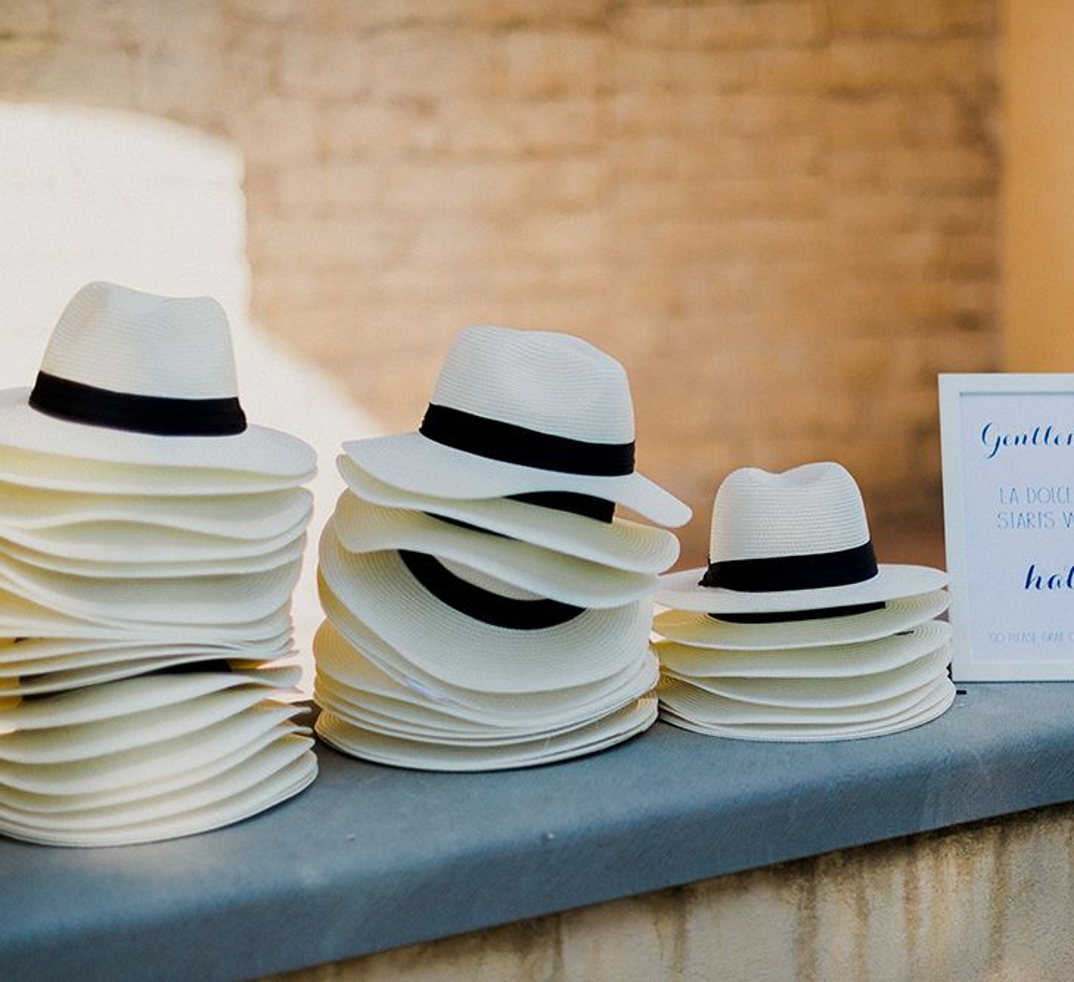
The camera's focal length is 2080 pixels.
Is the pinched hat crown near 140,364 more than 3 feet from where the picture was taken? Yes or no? Yes.
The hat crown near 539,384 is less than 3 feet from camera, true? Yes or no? No.
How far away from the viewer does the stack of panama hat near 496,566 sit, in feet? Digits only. 6.4
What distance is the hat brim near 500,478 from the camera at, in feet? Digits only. 6.5
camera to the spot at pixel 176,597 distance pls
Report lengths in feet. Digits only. 6.1
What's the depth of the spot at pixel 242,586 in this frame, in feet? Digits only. 6.3
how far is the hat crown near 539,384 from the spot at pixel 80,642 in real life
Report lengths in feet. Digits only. 1.7
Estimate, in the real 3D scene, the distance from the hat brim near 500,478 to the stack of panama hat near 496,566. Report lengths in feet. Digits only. 0.3
